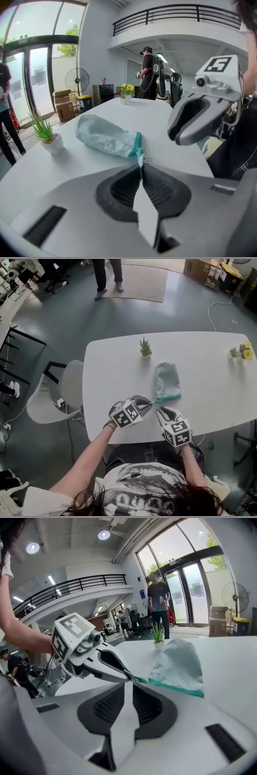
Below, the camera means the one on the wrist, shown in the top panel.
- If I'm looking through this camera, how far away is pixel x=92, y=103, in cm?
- 268.0cm
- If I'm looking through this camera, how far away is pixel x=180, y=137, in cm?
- 8.8cm
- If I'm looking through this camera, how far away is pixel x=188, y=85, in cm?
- 364.8cm
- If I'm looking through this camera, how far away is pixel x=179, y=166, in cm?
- 16.2cm
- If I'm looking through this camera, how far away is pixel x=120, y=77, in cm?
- 329.3cm
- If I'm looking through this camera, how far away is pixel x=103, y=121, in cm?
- 21.6cm
